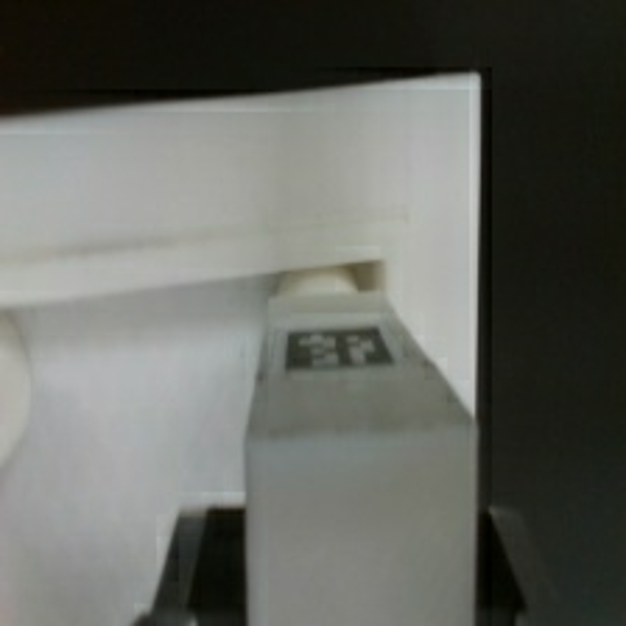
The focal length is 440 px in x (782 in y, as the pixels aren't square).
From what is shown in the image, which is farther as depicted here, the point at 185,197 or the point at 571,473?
the point at 571,473

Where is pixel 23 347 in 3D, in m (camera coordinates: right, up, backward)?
(-0.098, -0.007, -0.147)

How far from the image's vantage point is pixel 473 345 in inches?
5.19

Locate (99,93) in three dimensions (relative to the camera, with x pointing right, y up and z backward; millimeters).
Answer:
(-69, 38, -141)

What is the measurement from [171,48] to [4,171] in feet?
0.166

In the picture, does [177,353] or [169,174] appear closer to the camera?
[169,174]

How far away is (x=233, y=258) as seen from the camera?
124 mm

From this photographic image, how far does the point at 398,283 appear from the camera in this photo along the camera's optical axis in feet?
0.419

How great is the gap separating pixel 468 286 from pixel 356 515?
0.257ft

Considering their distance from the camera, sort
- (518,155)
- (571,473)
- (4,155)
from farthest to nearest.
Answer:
(571,473), (518,155), (4,155)

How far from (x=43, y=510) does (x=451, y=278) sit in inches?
5.88

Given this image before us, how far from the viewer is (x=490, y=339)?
16.2 centimetres

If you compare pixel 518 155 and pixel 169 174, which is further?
pixel 518 155

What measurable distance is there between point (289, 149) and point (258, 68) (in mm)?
31

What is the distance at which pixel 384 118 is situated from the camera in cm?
12.1

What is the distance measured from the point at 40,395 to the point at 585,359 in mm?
197

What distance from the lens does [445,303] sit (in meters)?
0.129

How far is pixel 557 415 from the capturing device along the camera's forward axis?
16.8 cm

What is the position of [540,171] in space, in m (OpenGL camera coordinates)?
(0.077, 0.027, -0.154)

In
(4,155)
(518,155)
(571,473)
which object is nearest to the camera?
(4,155)

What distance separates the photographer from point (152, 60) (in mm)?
140

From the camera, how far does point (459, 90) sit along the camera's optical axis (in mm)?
120

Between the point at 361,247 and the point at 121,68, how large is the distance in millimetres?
83
